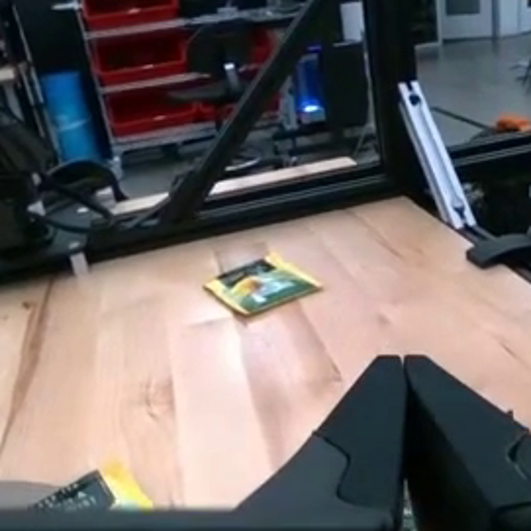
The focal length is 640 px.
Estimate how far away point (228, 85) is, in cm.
345.0
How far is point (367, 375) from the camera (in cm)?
9.7
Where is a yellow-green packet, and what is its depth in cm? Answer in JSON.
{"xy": [265, 283], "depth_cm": 47.1}
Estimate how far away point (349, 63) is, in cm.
354.7
